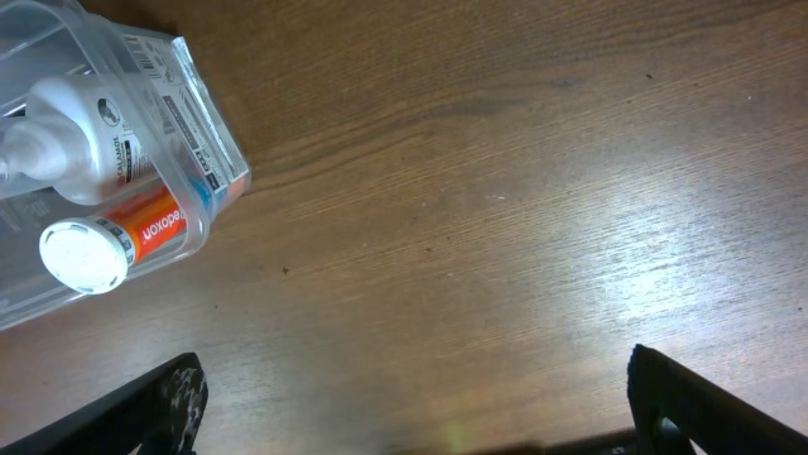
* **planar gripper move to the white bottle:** 0.15 metres to the left / 0.03 metres up.
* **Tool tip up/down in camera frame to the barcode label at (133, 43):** Up.
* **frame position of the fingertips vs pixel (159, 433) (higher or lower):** Higher.
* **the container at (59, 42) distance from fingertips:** 0.24 metres.
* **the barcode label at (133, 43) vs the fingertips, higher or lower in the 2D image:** Higher.
